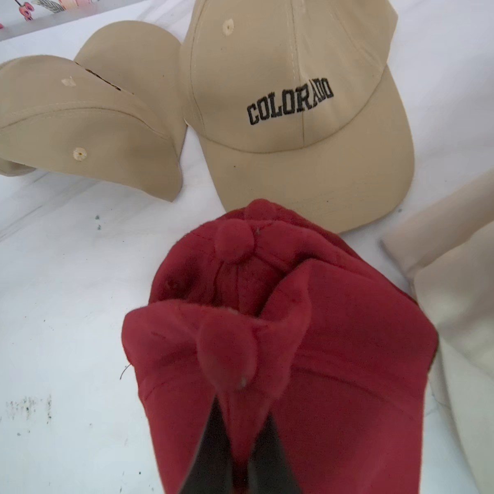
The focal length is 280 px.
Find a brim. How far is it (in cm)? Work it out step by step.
Location: (341, 180)
Edges: (222, 202), (410, 133)
Size in the image = √((410 - 222)² + (202 - 133)²) = 200 px
Actual size ≈ 16.3 cm
Distance = focal length · actual size / size in the image = 280 · 16.3 / 200 = 22.8 cm
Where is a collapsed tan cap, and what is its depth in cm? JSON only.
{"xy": [88, 117], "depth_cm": 19.5}
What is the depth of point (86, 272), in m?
0.271
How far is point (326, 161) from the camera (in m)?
0.223
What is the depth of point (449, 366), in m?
0.177
